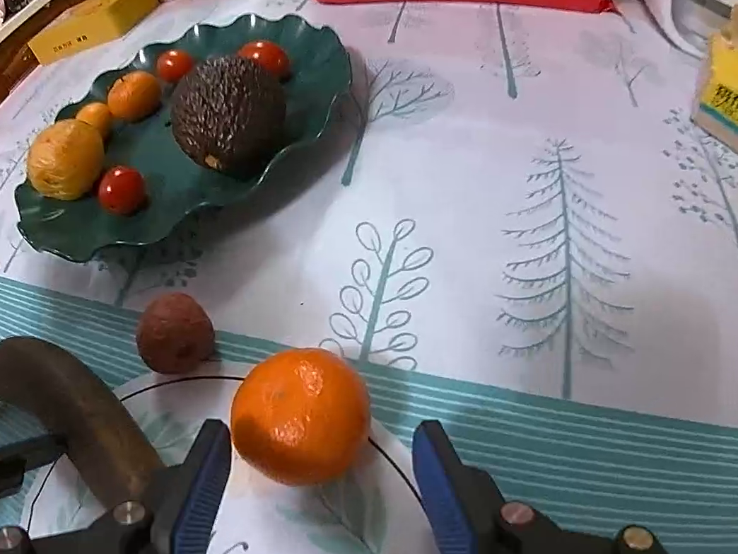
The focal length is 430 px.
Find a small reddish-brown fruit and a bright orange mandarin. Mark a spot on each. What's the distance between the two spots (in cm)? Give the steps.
Small reddish-brown fruit: at (175, 334), depth ≈ 15.7 cm
Bright orange mandarin: at (300, 415), depth ≈ 12.3 cm
Difference in the image plane ≈ 5.4 cm
Depth difference = 15.7 - 12.3 = 3.4 cm
Straight-line distance = √(difference in the image plane² + depth difference²) = √(5.4² + 3.4²) = 6.4 cm
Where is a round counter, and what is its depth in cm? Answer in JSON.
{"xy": [638, 226], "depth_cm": 16.3}
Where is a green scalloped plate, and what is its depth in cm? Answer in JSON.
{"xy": [320, 71], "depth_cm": 23.3}
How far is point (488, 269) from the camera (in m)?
0.17
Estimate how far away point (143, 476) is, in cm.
13.3
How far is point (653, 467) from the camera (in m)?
0.12
